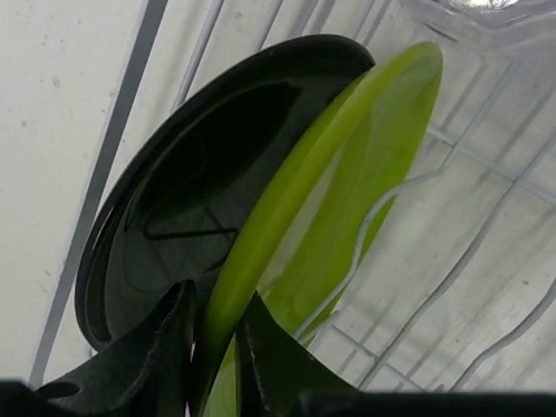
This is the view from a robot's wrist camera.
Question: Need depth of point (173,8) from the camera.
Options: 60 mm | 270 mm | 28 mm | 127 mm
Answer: 270 mm

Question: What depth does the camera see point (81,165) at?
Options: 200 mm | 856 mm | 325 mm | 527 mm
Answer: 325 mm

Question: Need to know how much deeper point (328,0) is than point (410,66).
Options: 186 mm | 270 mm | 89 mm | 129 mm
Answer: 89 mm

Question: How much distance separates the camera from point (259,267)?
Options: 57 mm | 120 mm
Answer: 120 mm

